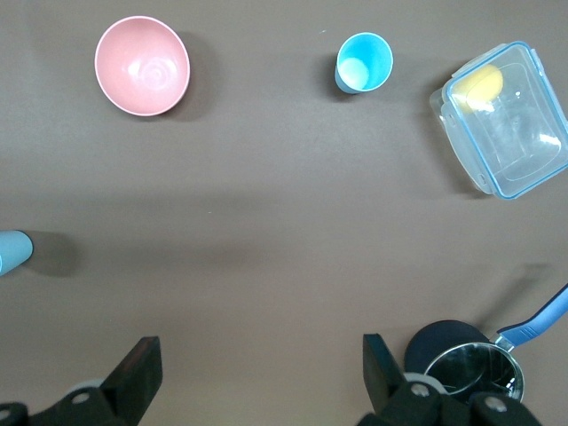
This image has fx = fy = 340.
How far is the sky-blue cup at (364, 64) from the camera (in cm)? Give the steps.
Real size: about 8.7 cm
Edges: (364, 33), (364, 91)
Size in the image = 91 - 33 = 58 px
Distance = focal length * real size / size in the image = 340 * 8.7 / 58 = 51.0 cm
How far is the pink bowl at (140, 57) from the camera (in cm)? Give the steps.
Real size: about 13.6 cm
Edges: (109, 98), (175, 33)
Size in the image = sqrt((175 - 109)^2 + (98 - 33)^2) = 93 px
Distance = focal length * real size / size in the image = 340 * 13.6 / 93 = 49.7 cm
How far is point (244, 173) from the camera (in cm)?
56.4
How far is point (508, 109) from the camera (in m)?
0.507
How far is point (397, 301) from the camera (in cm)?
60.9
